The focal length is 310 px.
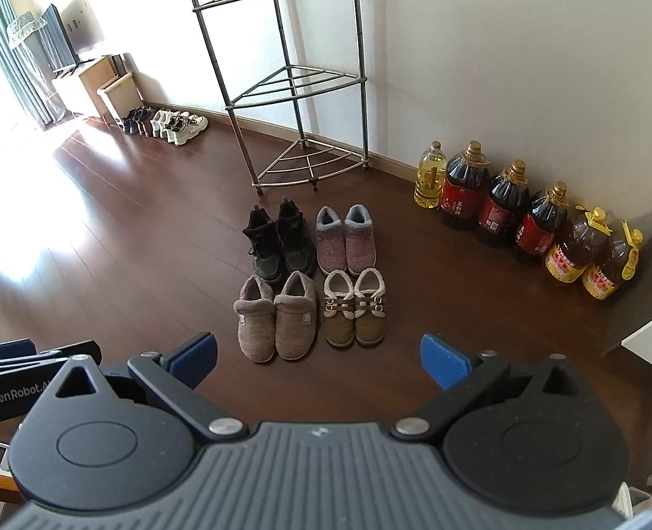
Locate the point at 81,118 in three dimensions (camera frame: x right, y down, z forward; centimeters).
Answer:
(-269.1, -160.9, 246.6)

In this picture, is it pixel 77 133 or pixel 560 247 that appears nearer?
pixel 560 247

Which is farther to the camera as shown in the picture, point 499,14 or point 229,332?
point 229,332

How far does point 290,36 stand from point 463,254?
1.096 meters

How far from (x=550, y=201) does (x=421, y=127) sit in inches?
21.44

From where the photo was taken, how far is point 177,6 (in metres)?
1.115

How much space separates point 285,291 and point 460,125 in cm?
83.2

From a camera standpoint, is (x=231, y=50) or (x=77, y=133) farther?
(x=77, y=133)

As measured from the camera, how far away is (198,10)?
67.9cm

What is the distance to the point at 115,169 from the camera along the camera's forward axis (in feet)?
5.605

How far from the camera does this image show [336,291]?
102.9 centimetres

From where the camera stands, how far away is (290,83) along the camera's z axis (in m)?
1.222

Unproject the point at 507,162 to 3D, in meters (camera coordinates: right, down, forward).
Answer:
(0.643, -0.356, 0.954)

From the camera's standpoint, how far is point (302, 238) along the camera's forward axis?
1114mm

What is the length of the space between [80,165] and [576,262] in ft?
9.986

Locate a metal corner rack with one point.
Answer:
(292, 95)

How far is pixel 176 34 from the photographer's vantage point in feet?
4.309

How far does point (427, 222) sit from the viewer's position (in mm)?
1207
